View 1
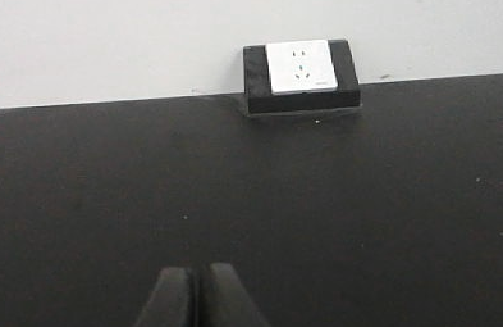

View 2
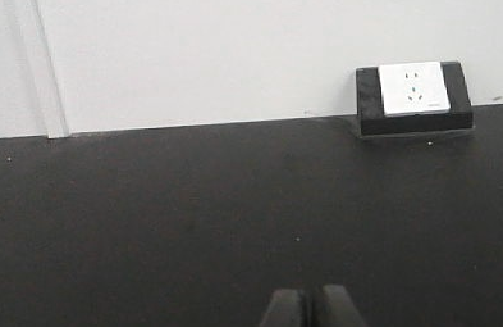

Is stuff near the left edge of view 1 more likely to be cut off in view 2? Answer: no
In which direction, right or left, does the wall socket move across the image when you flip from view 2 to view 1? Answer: left
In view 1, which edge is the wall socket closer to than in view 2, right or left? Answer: left
